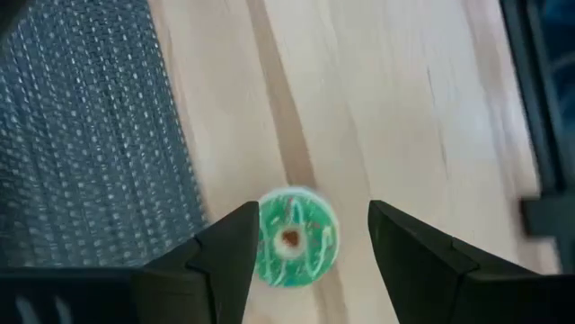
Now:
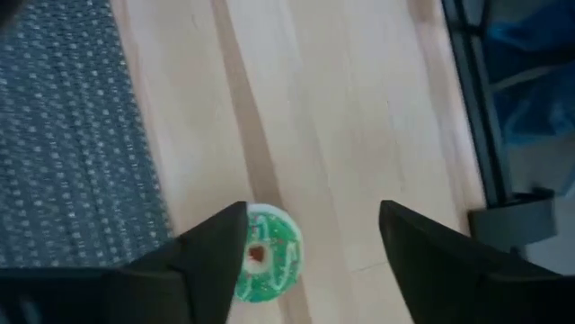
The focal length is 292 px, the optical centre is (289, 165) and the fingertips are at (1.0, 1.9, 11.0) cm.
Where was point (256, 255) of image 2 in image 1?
[291, 239]
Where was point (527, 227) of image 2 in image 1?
out of view
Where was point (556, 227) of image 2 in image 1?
out of view
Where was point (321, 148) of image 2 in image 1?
[357, 131]
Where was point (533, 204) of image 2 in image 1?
out of view
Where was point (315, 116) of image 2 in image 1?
[351, 97]
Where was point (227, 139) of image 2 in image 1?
[259, 120]
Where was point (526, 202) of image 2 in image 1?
out of view
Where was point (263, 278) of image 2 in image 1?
[298, 263]
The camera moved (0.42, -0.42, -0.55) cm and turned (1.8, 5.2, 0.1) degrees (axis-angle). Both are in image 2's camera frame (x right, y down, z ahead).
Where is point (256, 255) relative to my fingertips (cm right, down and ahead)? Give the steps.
Match in image 1: (291, 239)
Lens distortion: small
With the camera's turn undone = (291, 239) rotated by (-1.8, -5.2, -0.1) degrees = (264, 249)
Disparity in x = 264 − 256 = 8 px, too small to triangulate
Estimated depth ≈ 14.9 cm
Right of the camera = (x − centre x) × depth / focal length = (256 − 289) × 14.9 / 292 = -1.7 cm
Down from the camera = (y − centre y) × depth / focal length = (255 − 165) × 14.9 / 292 = 4.6 cm
From the fingertips = (right, down, depth) − fingertips = (-1.7, 4.6, 14.9) − (1.0, 1.9, 11.0) = (-2.7, 2.7, 3.9) cm
Between the fingers? no
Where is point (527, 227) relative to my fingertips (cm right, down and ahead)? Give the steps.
Match in image 1: out of view, so can't triangulate
Estimated depth ≈ 18.0 cm
Right of the camera ≈ 14.9 cm
Down from the camera ≈ 3.9 cm
From the fingertips = (right, down, depth) − fingertips = (14.9, 3.9, 18.0) − (1.0, 1.9, 11.0) = (13.9, 2.0, 7.0) cm
Between the fingers? no
